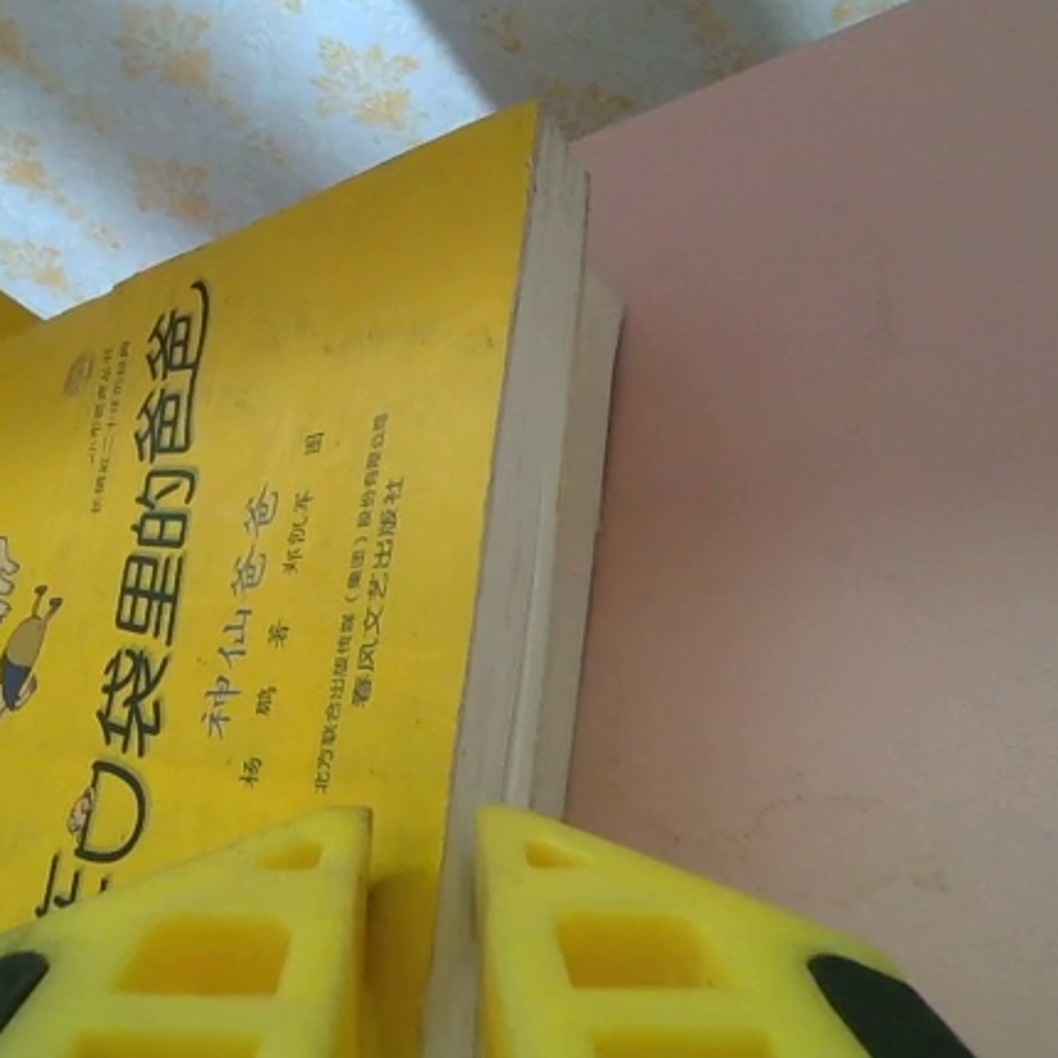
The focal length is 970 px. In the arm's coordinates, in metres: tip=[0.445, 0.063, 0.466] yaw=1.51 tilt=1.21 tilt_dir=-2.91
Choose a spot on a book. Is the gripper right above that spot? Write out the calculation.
Book: pixel (215, 557)
Going straight down, the gripper lands at: (429, 850)
Gap right in the picture ≈ -0.034 m
Gap up in the picture ≈ 0.044 m
Picture right, in the arm's axes = (cos(yaw), sin(yaw)) = (cos(1.51), sin(1.51)) = (0.061, 0.998)
Picture up, in the arm's axes = (-sin(yaw), cos(yaw)) = (-0.998, 0.061)
Move = gap right · picture right + gap up · picture up = -0.034 · (0.061, 0.998) + 0.044 · (-0.998, 0.061) = (-0.046, -0.031) m
Goal = tip + move = (0.445, 0.063) + (-0.046, -0.031) = (0.399, 0.032) m
Distance to move = √((-0.046)² + (-0.031)²) = 0.055 m
Lined up (within 0.02 m)? 0.055 ≥ 0.02, so no
